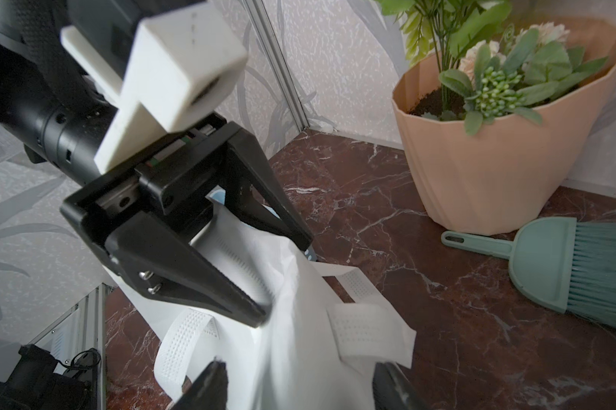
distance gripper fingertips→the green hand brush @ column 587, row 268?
roughly 0.359 m
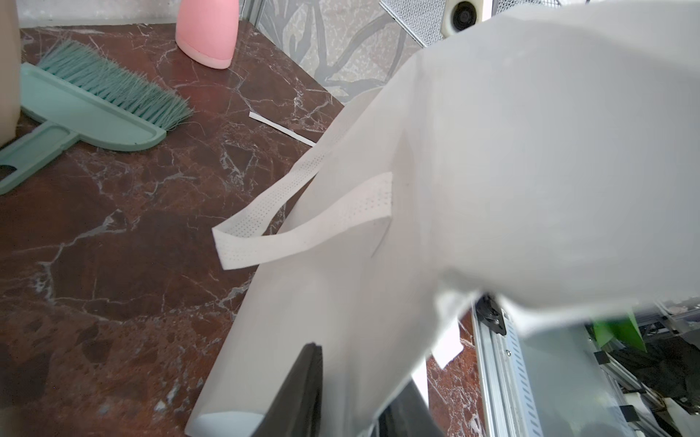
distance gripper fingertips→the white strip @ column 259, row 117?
roughly 0.410 m
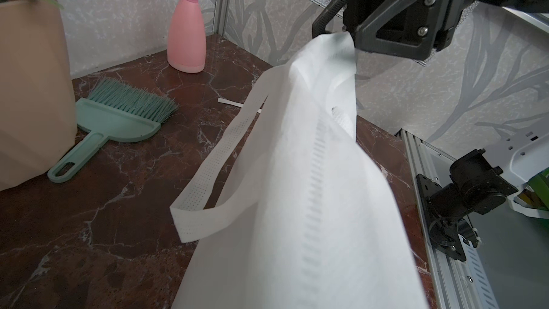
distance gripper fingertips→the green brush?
roughly 0.364 m
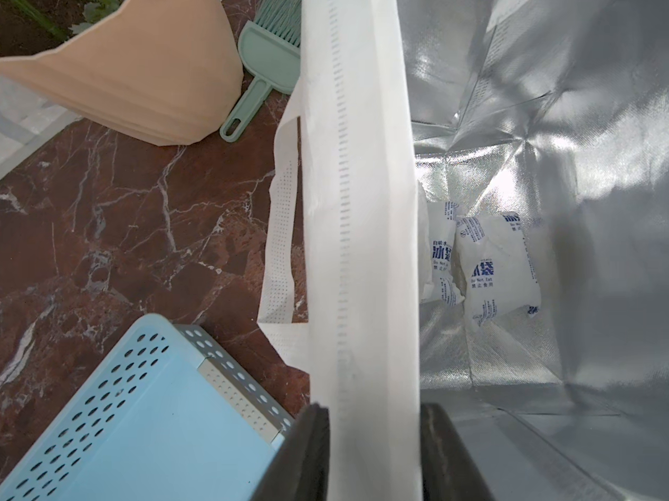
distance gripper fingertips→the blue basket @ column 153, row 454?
roughly 0.363 m
